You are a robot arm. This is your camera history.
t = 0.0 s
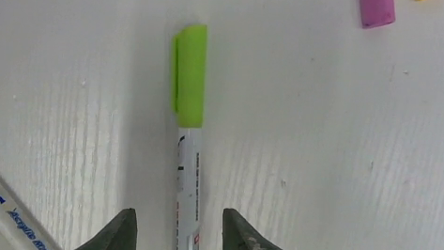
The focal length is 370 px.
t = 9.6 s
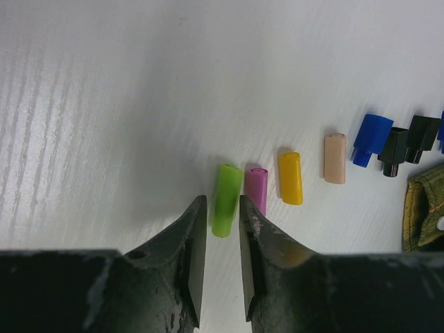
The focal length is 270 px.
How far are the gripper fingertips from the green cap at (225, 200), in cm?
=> 0.5
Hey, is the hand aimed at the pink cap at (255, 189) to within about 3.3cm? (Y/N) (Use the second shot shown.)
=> Y
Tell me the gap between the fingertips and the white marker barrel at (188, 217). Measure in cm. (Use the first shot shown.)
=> 1.6
